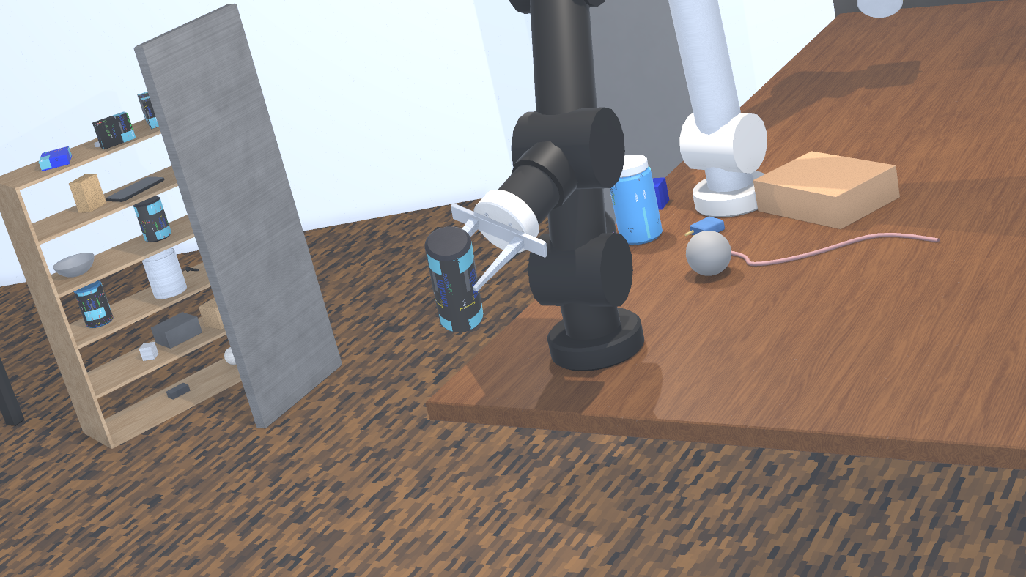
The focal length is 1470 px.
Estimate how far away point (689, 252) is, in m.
2.147
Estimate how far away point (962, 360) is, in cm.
177.8
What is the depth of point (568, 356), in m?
1.970
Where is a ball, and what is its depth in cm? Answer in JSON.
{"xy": [708, 252], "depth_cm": 213.0}
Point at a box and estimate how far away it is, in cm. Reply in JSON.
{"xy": [827, 189], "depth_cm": 223.5}
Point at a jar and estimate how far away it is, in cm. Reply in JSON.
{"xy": [636, 202], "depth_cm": 230.7}
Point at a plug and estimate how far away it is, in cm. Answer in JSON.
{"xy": [706, 225], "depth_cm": 230.5}
